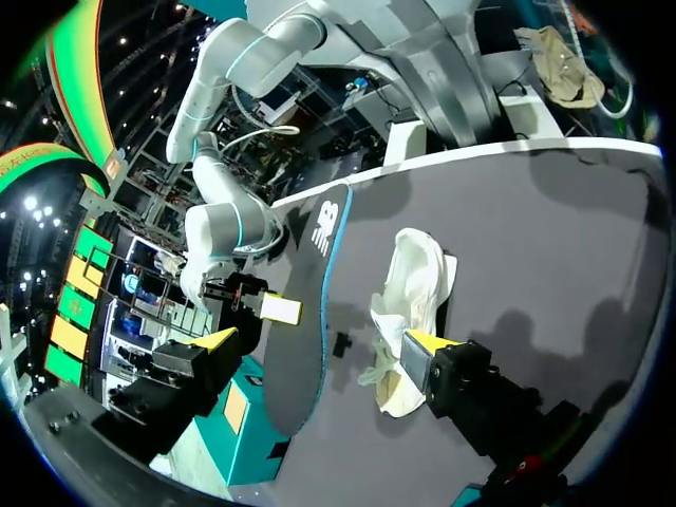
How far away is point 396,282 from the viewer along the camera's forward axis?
345 millimetres

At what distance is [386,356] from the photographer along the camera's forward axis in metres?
0.27

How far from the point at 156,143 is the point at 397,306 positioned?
2527mm

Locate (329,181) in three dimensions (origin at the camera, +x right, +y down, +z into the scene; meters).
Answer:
(-0.007, -0.751, 2.289)

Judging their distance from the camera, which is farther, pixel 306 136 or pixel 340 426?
pixel 306 136

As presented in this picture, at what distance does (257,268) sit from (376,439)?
73.4cm

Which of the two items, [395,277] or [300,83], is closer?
[395,277]

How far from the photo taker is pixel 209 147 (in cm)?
53.4

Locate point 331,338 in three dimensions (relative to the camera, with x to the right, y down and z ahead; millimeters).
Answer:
(3, 189, 466)

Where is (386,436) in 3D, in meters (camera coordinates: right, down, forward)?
(0.097, 0.318, 0.278)

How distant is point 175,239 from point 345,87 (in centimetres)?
205.6

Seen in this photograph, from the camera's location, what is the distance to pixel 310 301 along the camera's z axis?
19.6 cm

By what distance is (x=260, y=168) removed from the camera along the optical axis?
2.85m

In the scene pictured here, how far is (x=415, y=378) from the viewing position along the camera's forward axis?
8.2 cm

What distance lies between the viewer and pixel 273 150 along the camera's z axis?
2.85 m

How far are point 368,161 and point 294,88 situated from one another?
3.676 ft

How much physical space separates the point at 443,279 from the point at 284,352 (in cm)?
26.8

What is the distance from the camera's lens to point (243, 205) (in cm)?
42.2

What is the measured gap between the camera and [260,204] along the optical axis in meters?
0.45

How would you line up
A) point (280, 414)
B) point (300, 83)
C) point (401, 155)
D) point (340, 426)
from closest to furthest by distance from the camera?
1. point (280, 414)
2. point (340, 426)
3. point (401, 155)
4. point (300, 83)

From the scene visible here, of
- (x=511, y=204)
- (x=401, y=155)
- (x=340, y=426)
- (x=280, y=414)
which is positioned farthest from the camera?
(x=401, y=155)

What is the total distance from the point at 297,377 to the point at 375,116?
1328 mm

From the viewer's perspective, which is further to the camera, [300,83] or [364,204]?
[300,83]
